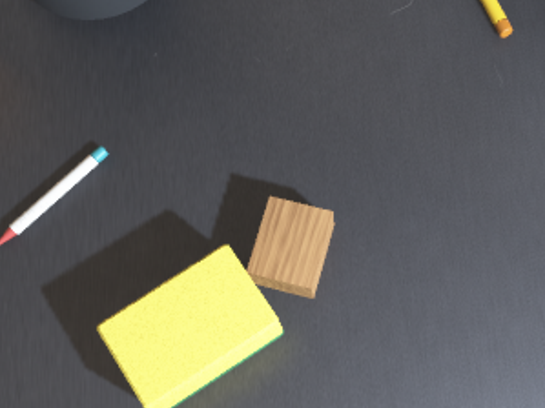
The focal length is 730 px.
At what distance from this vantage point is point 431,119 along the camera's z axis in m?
0.523

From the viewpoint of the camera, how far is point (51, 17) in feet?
1.911

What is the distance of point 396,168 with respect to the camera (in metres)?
0.512

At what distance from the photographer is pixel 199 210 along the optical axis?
0.515 meters

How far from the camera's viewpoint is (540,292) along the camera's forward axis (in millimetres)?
470

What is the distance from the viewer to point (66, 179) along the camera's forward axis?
0.524m

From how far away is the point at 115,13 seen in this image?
571 millimetres
